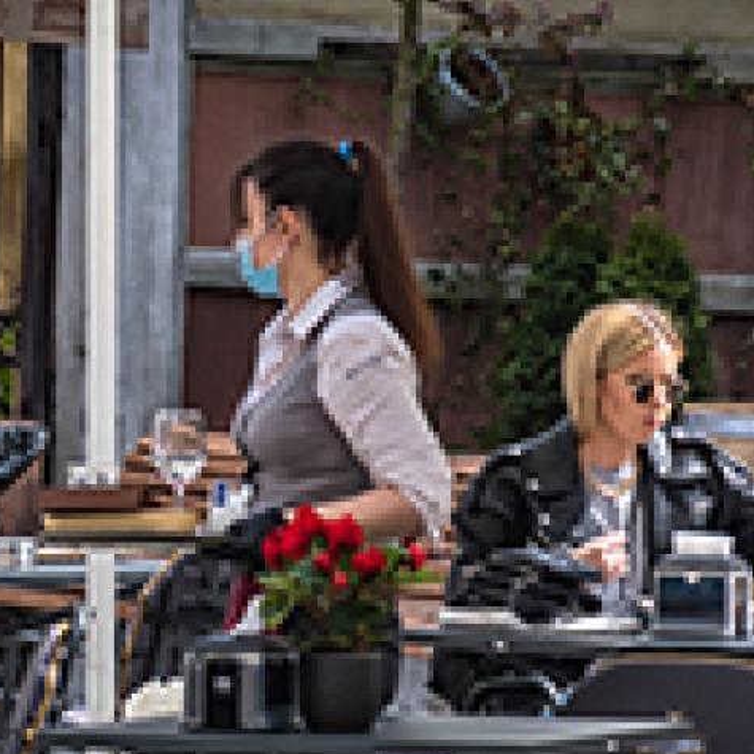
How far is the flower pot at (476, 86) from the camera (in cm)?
2976.6
